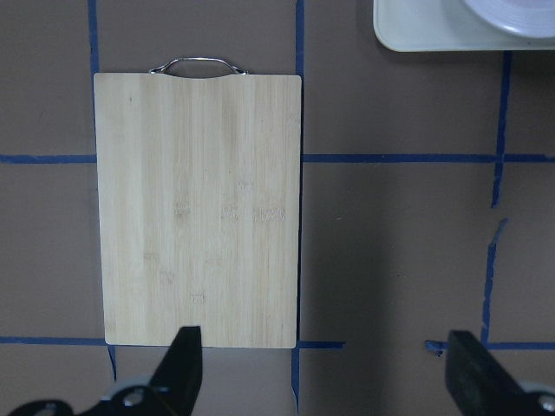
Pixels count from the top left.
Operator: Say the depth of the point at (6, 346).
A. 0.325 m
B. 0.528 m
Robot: B. 0.528 m
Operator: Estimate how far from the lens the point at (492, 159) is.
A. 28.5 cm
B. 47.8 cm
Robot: B. 47.8 cm
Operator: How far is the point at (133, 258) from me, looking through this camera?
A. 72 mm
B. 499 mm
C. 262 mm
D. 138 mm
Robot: B. 499 mm
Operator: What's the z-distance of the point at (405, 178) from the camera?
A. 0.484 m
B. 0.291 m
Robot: A. 0.484 m
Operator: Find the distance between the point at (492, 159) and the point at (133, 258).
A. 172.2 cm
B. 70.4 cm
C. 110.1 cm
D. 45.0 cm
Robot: D. 45.0 cm
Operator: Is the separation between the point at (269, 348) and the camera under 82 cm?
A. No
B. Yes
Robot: B. Yes
